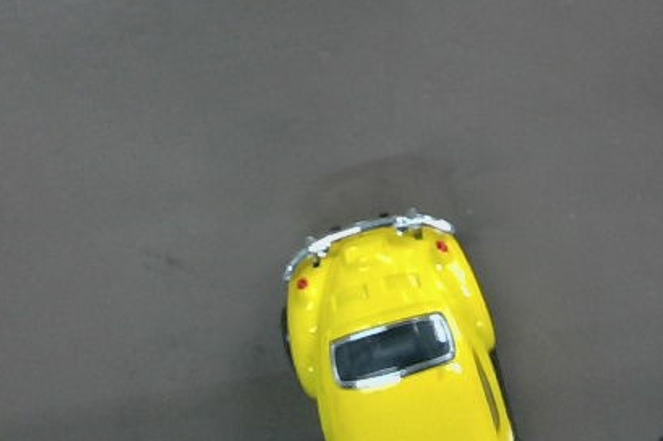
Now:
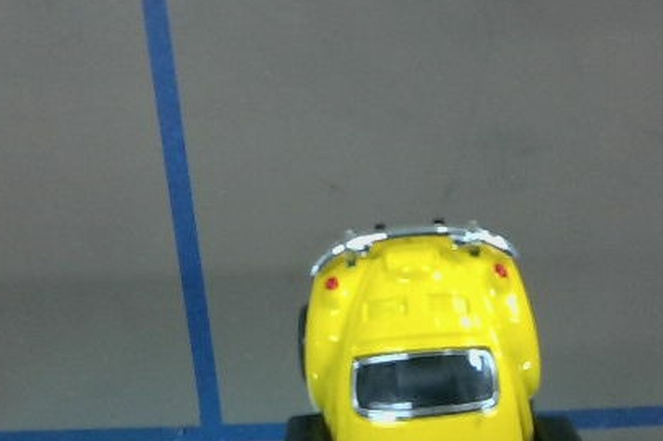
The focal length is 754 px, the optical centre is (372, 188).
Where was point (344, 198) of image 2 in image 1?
[191, 278]
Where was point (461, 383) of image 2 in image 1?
moved
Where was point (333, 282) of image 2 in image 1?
moved
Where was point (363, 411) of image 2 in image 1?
moved
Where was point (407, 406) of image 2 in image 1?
moved
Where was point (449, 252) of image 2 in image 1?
moved
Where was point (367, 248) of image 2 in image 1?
moved
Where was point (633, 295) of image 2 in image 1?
out of view
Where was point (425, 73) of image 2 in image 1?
[299, 51]
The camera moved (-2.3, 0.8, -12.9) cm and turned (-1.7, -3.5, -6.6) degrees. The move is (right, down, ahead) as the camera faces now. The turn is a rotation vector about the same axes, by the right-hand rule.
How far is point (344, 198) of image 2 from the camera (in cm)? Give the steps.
In image 1: (191, 278)
Lens distortion: small
With the camera's turn undone = (191, 278) rotated by (1.7, 3.5, 6.6) degrees = (232, 236)
Parallax in x = 232 - 344 = -112 px
Pixels from centre = 232 - 372 = -140 px
Depth = (focal length · move right - pixels from centre · move ahead) / parallax = (754 · (-2.3) - (-140) · (-12.9)) / (-112) = (-1734.2 - 1806) / (-112) = -3540.2 / (-112) = 31.6 cm
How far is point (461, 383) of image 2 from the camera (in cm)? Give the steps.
In image 1: it moved, so can't triangulate
Estimated depth ≈ 14.0 cm
